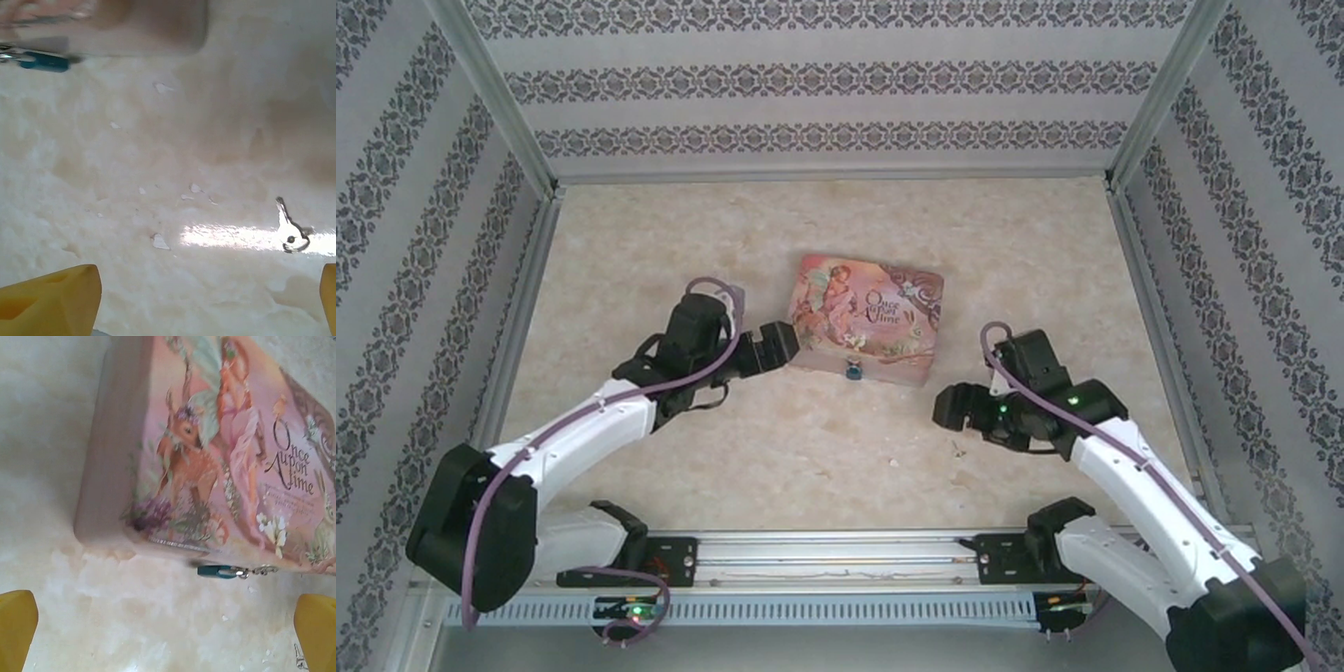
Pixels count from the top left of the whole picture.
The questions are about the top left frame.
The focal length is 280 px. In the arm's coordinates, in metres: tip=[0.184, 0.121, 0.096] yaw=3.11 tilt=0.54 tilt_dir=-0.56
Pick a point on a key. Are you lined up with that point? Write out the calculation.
Key: at (288, 227)
Spot straight below the gripper: (276, 207)
Gap right in the picture ≈ 0.007 m
Gap up in the picture ≈ -0.012 m
Picture right, in the arm's axes = (cos(yaw), sin(yaw)) = (cos(3.11), sin(3.11)) = (-1.000, 0.032)
Picture up, in the arm's axes = (-sin(yaw), cos(yaw)) = (-0.032, -1.000)
Move = gap right * picture right + gap up * picture up = 0.007 * (-1.000, 0.032) + (-0.012) * (-0.032, -1.000) = (-0.007, 0.012) m
Target = tip + move = (0.184, 0.121) + (-0.007, 0.012) = (0.177, 0.133) m
Distance to move = sqrt((-0.007)^2 + 0.012^2) = 0.014 m
Lined up (within 0.02 m)? 0.014 < 0.02, so yes
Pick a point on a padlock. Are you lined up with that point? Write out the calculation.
Padlock: at (35, 61)
Spot straight below the gripper: (276, 207)
Gap right in the picture ≈ -0.158 m
Gap up in the picture ≈ 0.092 m
Picture right, in the arm's axes = (cos(yaw), sin(yaw)) = (cos(3.11), sin(3.11)) = (-1.000, 0.032)
Picture up, in the arm's axes = (-sin(yaw), cos(yaw)) = (-0.032, -1.000)
Move = gap right * picture right + gap up * picture up = -0.158 * (-1.000, 0.032) + 0.092 * (-0.032, -1.000) = (0.155, -0.097) m
Target = tip + move = (0.184, 0.121) + (0.155, -0.097) = (0.339, 0.024) m
Distance to move = sqrt(0.155^2 + (-0.097)^2) = 0.183 m
Lined up (within 0.02 m)? 0.183 >= 0.02, so no
